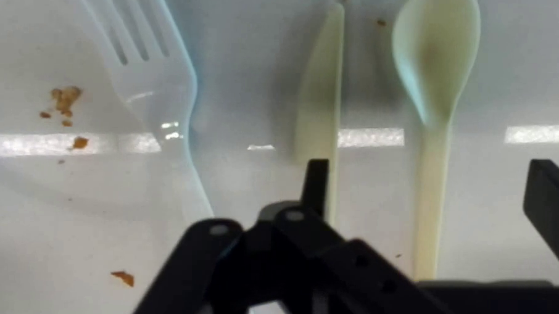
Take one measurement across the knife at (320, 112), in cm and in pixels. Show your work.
True size ≈ 1.7 cm
Edges: (296, 111), (340, 114)
Size in the image = √((340 - 296)² + (114 - 111)²) = 44 px
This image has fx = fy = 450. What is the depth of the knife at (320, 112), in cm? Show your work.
Depth = focal length · true size / size in the image = 450 · 1.7 / 44 = 17.4 cm
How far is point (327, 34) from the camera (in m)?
0.168
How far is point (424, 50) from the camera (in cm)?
17.7
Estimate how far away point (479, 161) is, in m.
0.204
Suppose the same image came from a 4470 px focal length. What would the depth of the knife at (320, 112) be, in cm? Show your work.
Depth = focal length · true size / size in the image = 4470 · 1.7 / 44 = 172.7 cm
